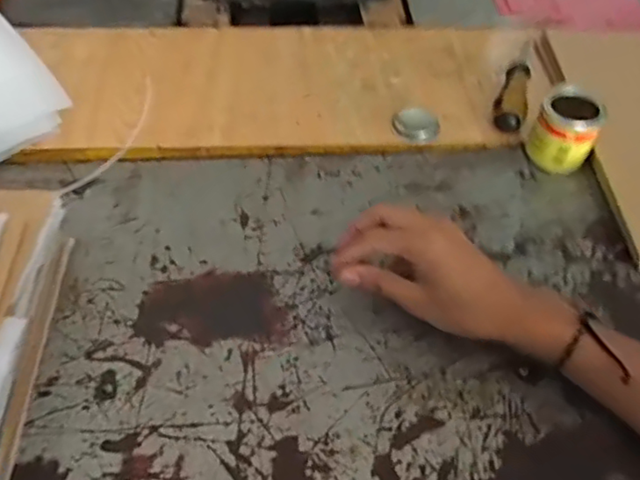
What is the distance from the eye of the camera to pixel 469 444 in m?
0.405

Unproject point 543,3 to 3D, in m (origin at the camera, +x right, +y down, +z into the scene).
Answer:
(0.297, -0.313, 0.794)

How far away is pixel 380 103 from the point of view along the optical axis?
62.5 centimetres

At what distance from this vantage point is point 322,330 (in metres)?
0.457

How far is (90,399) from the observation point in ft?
1.372

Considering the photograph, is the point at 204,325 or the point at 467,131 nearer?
the point at 204,325

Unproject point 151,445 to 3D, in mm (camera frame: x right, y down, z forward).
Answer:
(-112, 137, 399)

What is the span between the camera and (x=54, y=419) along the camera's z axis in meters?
0.409

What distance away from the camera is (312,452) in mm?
398

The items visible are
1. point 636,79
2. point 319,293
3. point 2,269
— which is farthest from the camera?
point 636,79

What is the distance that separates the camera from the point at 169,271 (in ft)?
1.613

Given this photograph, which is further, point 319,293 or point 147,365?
point 319,293

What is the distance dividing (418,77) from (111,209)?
1.152ft

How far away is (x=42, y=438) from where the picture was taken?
0.400m

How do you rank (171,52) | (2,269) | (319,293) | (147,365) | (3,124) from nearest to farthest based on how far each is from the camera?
(2,269) → (147,365) → (319,293) → (3,124) → (171,52)

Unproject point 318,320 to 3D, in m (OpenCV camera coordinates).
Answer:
(-0.001, 0.062, 0.463)

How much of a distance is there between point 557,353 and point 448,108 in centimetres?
29.9

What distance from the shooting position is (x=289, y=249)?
50.8 centimetres

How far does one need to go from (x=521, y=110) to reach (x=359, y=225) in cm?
25.7

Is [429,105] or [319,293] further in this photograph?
[429,105]

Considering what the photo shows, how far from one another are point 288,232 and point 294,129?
133 millimetres

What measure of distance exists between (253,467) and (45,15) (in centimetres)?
60.2

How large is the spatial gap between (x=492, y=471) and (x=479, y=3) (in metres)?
0.628
